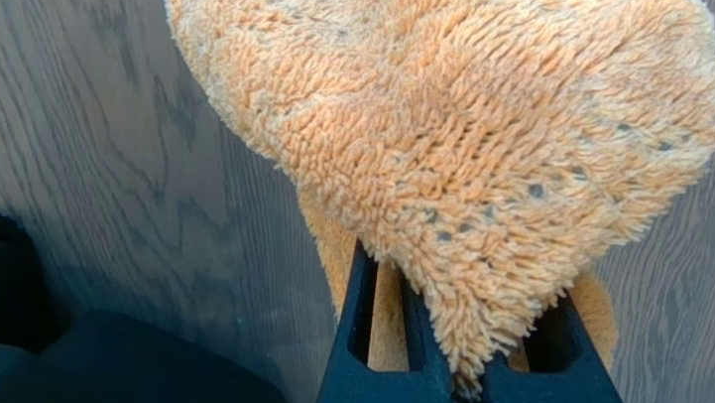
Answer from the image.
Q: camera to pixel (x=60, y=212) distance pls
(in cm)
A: 51.5
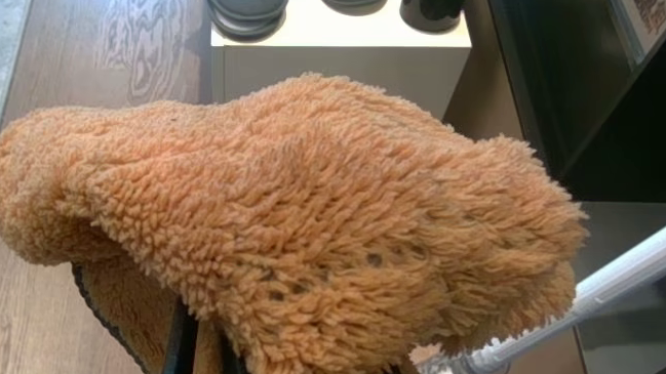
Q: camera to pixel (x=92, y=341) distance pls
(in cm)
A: 109.1
